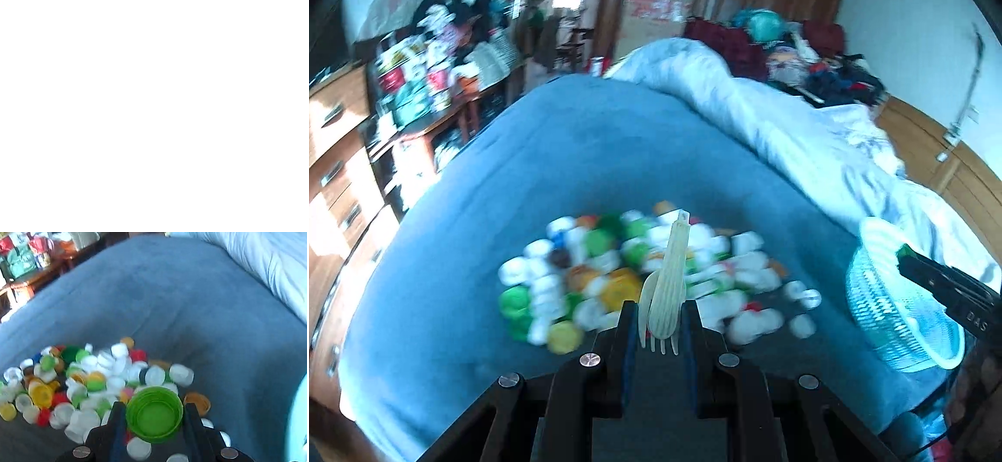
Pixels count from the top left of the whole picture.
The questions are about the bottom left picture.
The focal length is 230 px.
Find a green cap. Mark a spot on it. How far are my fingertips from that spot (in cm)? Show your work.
Where the fingertips would meet: at (152, 413), depth ~ 12.9 cm
Green cap: at (154, 418), depth ~ 11.3 cm
Forward = object depth - fingertip depth = 11.3 - 12.9 = -1.6 cm
Right of the fingertips ~ 0.0 cm
Down from the fingertips ~ -0.2 cm
Distance = sqrt(forward**2 + right**2 + down**2) = sqrt((-1.6)**2 + 0.0**2 + (-0.2)**2) = 1.6 cm
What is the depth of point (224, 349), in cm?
43.9
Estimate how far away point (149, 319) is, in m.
0.544
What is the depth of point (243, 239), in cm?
70.3
